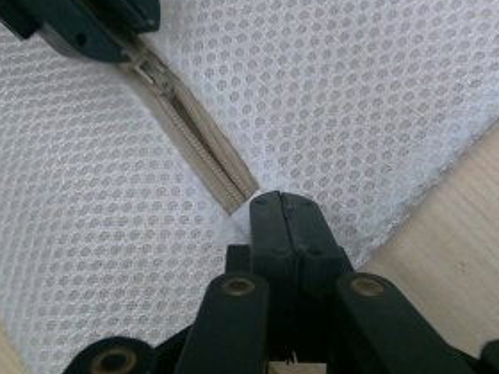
Prompt: Looking at this picture, how long is the zipper?
Response: around 5.7 cm

Prompt: Edge to edge, how wide is the zipper?
Response: That'd be about 1.3 cm.

Prompt: What distance separates the zipper from the camera?
Response: It's about 11.8 cm away.

